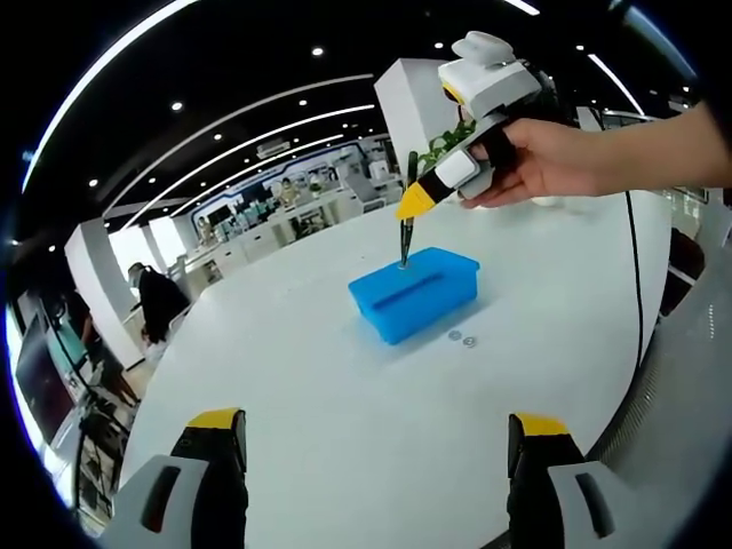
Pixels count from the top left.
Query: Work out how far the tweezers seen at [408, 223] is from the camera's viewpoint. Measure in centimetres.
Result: 23.0 cm
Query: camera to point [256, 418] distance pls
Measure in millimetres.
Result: 256 mm
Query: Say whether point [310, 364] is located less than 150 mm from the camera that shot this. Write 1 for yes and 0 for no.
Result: 0
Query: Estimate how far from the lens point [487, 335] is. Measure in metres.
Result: 0.275 m
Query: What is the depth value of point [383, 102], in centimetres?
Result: 258.0 cm
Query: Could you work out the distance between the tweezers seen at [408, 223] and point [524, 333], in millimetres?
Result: 192 mm
